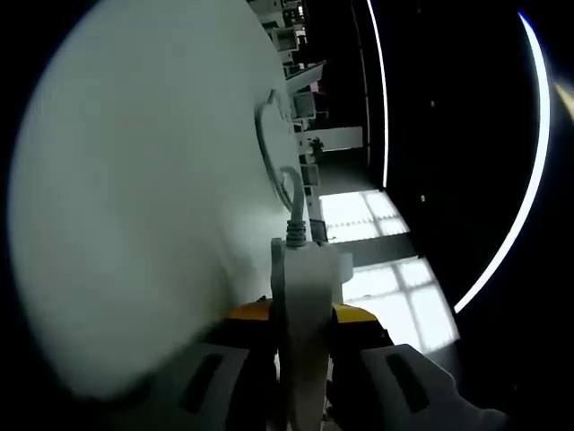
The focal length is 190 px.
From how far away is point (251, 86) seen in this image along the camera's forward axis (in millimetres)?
172

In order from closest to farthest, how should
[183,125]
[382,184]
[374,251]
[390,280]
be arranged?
[183,125]
[390,280]
[374,251]
[382,184]

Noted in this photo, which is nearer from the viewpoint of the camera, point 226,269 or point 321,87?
point 226,269

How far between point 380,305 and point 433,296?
92.5cm

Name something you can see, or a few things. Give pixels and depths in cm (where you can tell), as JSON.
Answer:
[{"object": "power strip", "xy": [305, 305], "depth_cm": 8.8}, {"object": "tabletop", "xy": [134, 197]}]

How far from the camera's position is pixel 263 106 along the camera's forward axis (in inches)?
8.81

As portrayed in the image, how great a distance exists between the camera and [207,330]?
6.2cm

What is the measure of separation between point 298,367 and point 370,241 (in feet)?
11.600

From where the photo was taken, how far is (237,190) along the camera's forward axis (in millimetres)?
123

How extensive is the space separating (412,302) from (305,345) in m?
3.043

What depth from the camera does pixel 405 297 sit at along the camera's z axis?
2.368 metres

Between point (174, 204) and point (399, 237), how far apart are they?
381.2cm

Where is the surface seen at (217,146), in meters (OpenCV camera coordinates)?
(-0.048, -0.040, 0.097)

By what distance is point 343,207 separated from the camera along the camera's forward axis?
14.221ft

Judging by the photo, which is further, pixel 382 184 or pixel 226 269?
pixel 382 184

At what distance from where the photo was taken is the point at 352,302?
2542mm

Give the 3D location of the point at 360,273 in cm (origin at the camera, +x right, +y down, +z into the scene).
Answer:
(100.9, 96.1, 290.5)

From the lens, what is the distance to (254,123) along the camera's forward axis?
0.179 m
